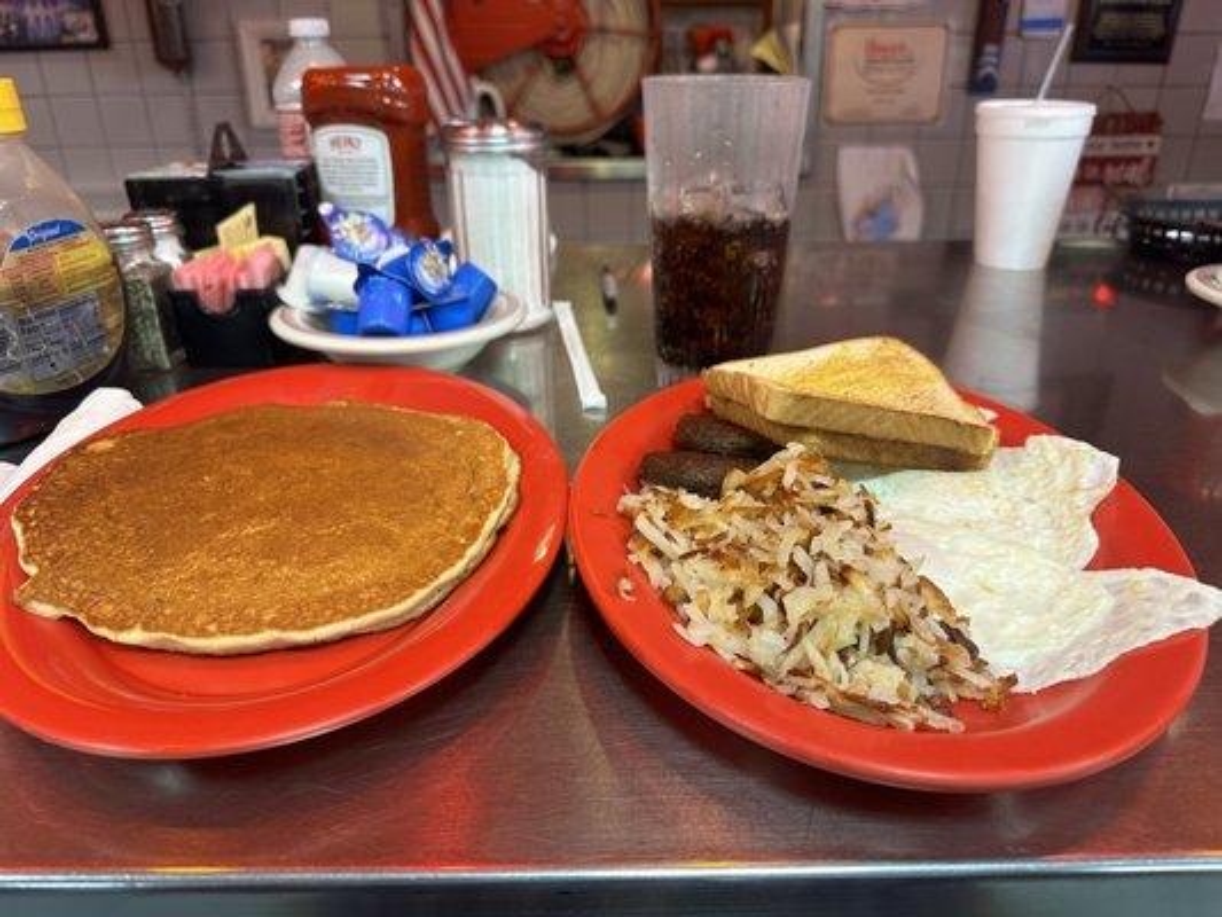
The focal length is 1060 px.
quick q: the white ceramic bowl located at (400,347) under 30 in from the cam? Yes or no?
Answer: Yes.
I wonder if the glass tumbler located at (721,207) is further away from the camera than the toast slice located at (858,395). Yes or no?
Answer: Yes.
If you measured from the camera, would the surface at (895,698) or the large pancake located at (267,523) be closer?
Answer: Should be the surface at (895,698).
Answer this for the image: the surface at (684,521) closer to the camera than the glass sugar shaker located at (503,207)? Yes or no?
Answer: Yes.
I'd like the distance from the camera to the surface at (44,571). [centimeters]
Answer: 41.3 cm, roughly.
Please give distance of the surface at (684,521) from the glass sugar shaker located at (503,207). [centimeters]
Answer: About 31.6 cm apart.
